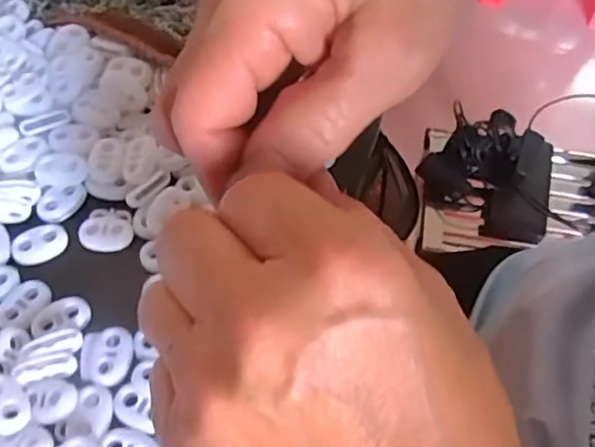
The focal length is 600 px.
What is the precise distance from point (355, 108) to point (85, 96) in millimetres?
163

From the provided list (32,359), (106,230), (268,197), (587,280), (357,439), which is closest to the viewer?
(357,439)

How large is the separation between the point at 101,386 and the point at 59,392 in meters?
0.014

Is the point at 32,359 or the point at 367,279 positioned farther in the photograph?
the point at 32,359

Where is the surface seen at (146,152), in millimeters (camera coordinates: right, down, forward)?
(-67, -31, 266)

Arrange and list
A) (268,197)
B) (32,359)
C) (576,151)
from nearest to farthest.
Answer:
1. (268,197)
2. (32,359)
3. (576,151)

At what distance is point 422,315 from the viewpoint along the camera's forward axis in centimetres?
13.9

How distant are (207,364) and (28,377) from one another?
0.110 metres

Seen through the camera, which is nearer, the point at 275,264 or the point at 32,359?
the point at 275,264

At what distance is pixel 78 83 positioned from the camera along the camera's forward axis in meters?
0.281

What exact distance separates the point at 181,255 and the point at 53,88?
0.165 metres

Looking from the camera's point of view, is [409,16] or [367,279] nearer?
[367,279]

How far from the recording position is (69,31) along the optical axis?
0.959ft

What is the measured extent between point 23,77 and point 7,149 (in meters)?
0.036

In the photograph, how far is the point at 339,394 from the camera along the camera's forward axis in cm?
13.3

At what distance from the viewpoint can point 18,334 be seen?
23.0 cm

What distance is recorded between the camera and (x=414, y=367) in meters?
0.137

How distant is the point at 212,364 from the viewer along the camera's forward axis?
13.9cm

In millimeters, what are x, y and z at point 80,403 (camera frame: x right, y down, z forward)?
(-79, 65, 218)

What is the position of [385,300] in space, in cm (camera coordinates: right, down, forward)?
(2.0, 1.7, 13.5)

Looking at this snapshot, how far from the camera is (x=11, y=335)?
22.9 centimetres

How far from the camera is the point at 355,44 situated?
0.539 ft

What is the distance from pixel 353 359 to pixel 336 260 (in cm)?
2.3
